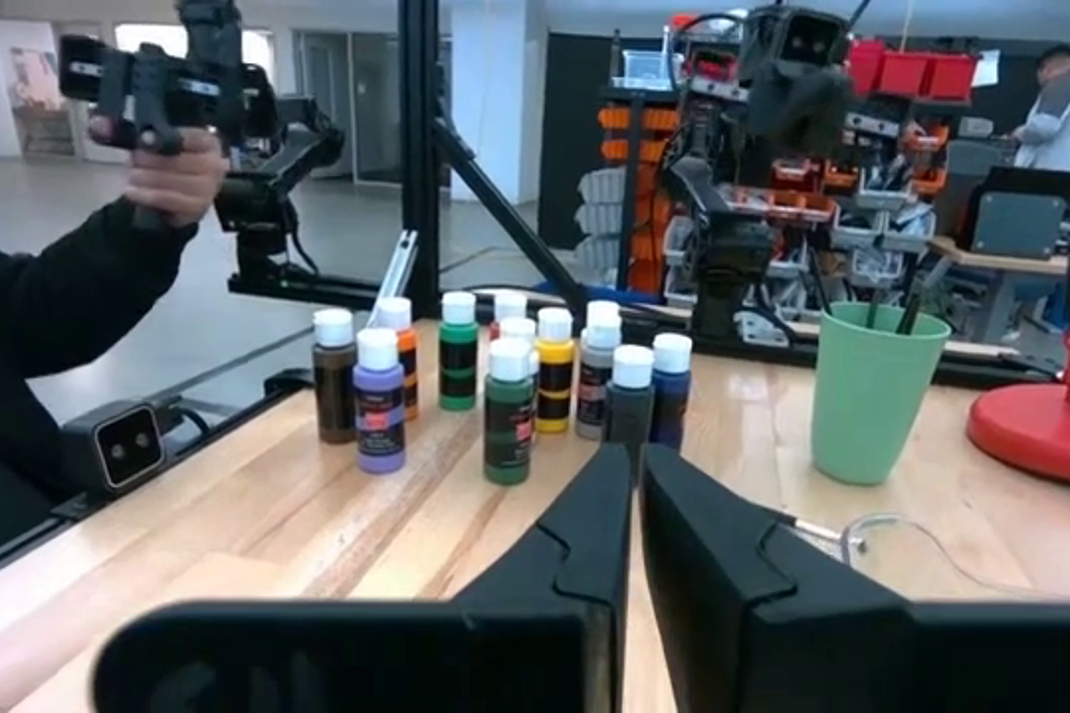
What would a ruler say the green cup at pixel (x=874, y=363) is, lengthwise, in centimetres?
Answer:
13.7 centimetres
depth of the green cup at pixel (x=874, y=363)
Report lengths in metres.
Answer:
0.437 metres
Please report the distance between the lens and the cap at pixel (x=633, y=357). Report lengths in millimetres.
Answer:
426 millimetres
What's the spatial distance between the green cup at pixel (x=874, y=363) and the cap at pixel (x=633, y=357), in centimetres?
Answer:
16.7 centimetres
